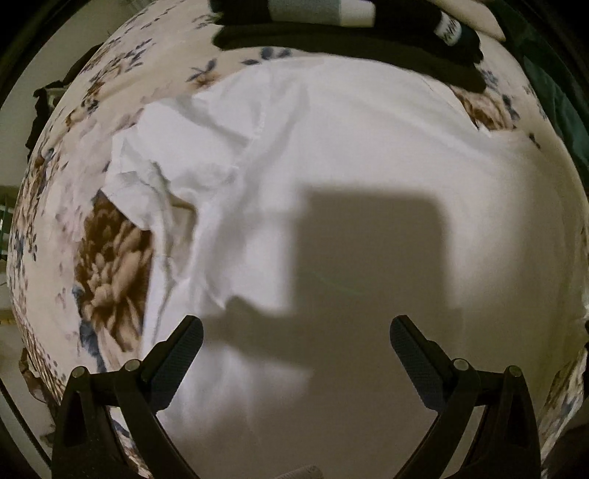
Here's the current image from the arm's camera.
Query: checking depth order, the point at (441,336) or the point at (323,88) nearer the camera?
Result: Pretty sure it's the point at (441,336).
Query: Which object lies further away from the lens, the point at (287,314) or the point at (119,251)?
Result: It's the point at (119,251).
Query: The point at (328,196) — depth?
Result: Estimated at 16.7 centimetres.
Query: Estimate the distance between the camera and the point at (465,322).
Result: Looks like 14.0 centimetres.
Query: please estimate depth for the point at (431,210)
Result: Looks like 15.6 centimetres.
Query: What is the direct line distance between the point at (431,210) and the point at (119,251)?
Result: My estimate is 29.9 centimetres.
